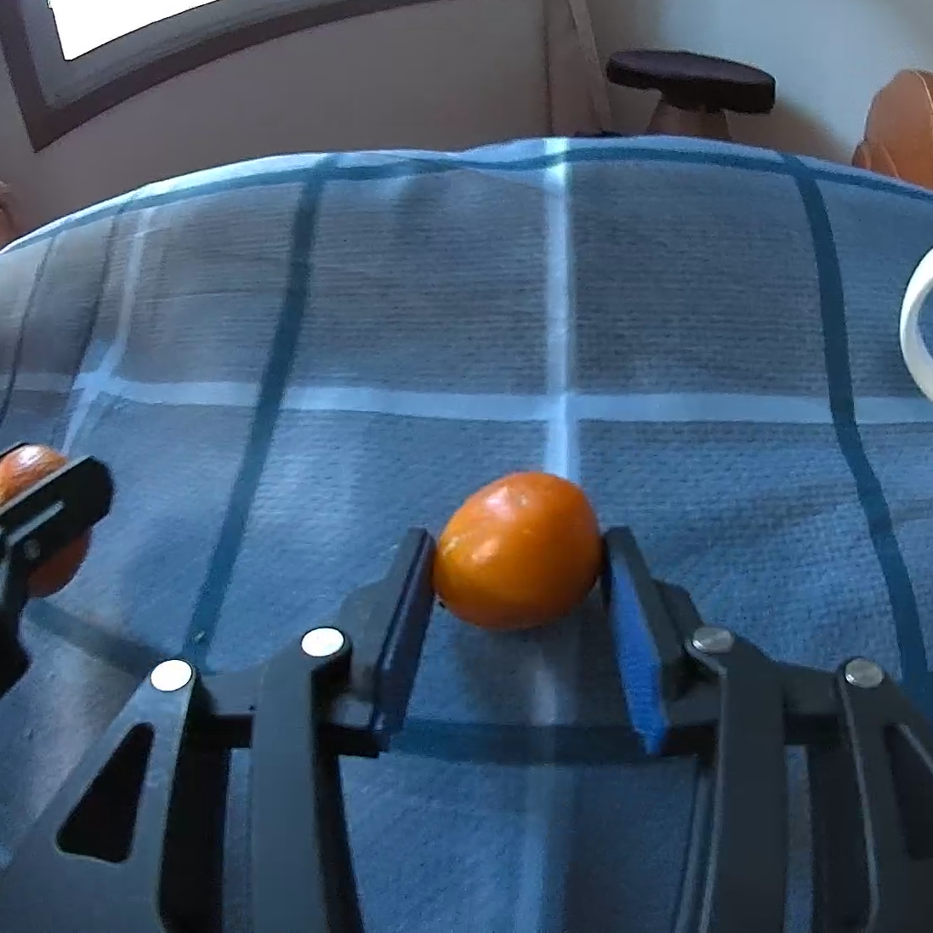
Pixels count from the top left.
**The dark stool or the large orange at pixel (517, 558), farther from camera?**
dark stool

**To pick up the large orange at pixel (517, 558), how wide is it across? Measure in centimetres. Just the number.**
3.5

